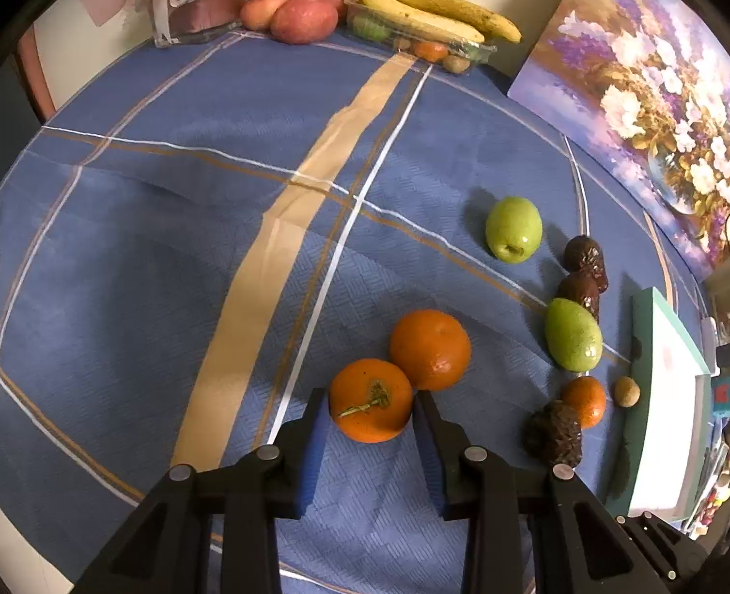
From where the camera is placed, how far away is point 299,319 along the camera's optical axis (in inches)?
5.64

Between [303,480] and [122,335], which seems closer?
[303,480]

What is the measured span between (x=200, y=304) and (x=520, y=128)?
340 mm

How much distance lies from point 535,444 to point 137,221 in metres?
0.273

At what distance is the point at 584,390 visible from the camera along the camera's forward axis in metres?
0.143

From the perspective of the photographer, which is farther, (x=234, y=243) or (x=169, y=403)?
(x=234, y=243)

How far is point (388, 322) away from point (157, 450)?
139 millimetres

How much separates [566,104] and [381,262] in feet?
1.186

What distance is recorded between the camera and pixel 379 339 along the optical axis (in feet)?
0.488

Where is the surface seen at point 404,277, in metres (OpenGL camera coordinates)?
(0.022, 0.011, -0.163)

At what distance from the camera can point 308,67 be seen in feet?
0.730

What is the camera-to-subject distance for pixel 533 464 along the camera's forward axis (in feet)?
0.464

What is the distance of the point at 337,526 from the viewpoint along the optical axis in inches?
4.43

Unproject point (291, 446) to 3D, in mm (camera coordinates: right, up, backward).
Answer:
(-21, -43, -76)

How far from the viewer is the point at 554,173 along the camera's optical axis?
0.241m

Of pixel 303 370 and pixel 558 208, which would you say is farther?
pixel 558 208

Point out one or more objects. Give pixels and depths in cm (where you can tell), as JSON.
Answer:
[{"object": "stem", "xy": [375, 399], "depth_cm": 10.5}, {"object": "flower painting", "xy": [653, 98]}]

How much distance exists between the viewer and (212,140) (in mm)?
171
